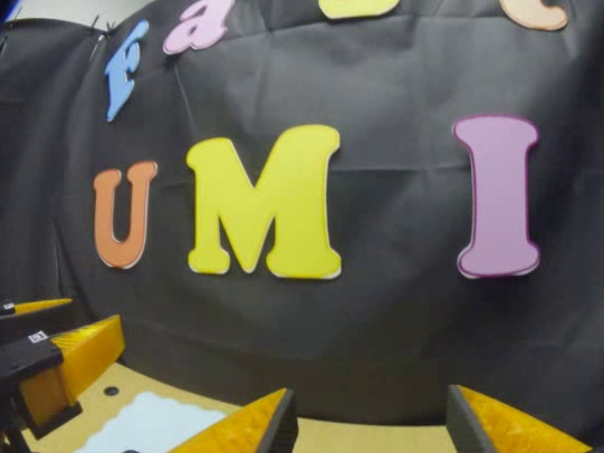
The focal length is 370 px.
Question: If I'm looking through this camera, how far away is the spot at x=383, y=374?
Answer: It's roughly 67.4 cm from the lens.

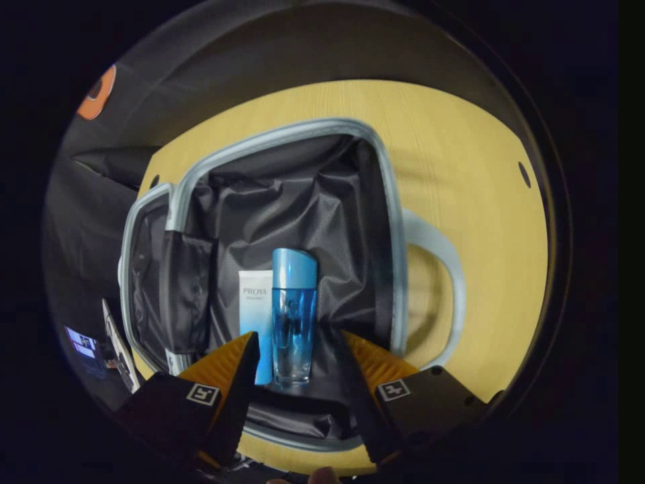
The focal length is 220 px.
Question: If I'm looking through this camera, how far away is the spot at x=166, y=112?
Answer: It's roughly 31.9 cm from the lens.

